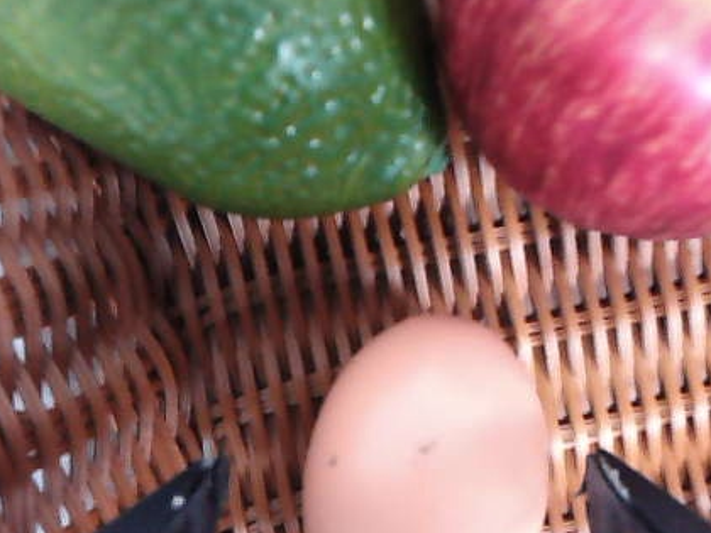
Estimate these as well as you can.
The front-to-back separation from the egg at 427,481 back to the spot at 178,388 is 0.037 m.
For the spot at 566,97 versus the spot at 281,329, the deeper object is the spot at 281,329.
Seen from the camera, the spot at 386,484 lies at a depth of 0.121 m.
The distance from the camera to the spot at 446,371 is 0.125 m.
